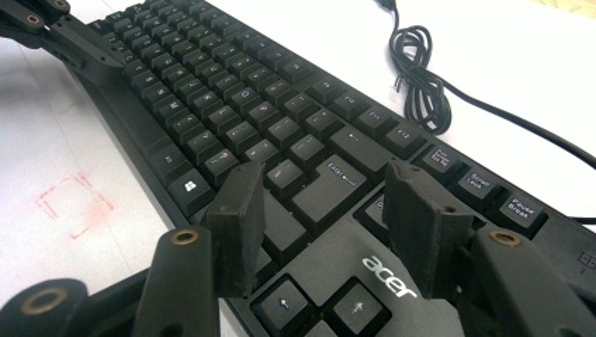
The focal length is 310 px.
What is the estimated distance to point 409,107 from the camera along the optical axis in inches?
7.82

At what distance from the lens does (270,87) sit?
18.8 centimetres

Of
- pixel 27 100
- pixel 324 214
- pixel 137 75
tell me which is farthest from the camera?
pixel 27 100

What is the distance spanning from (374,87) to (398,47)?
1.78 inches

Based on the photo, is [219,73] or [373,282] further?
[219,73]

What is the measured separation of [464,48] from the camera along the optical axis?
0.801ft

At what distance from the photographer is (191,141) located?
166 millimetres

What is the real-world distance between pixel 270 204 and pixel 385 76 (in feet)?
0.472

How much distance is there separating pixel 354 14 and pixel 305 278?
256 millimetres

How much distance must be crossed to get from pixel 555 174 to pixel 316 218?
0.450 feet

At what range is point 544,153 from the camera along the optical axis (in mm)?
174

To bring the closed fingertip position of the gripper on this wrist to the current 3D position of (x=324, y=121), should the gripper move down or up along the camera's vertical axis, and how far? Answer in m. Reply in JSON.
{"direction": "up", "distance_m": 0.032}

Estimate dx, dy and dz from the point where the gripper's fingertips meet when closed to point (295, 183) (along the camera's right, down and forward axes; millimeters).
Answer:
(-10, 1, 34)

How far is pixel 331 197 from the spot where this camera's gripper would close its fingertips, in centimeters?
2.8

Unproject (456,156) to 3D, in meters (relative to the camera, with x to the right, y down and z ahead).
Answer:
(0.076, -0.005, 0.146)

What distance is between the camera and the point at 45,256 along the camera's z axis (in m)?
0.151

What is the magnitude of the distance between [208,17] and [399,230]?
24.4 centimetres

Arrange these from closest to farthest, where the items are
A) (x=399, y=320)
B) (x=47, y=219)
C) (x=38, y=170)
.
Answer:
(x=399, y=320) < (x=47, y=219) < (x=38, y=170)

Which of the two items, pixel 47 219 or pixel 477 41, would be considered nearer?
pixel 47 219

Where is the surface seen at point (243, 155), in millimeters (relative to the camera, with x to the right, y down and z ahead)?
(-28, -7, 160)

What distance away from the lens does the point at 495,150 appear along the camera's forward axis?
17.7 centimetres

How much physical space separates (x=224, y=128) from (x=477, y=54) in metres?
0.206

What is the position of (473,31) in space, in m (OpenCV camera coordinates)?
(0.150, -0.117, 0.259)

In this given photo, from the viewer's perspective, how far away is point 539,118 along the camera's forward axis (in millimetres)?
192

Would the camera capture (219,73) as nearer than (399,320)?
No

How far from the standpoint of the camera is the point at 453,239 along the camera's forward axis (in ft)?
0.233

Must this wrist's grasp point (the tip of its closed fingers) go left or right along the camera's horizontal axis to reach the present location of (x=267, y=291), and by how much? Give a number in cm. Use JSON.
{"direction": "left", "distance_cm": 2.0}
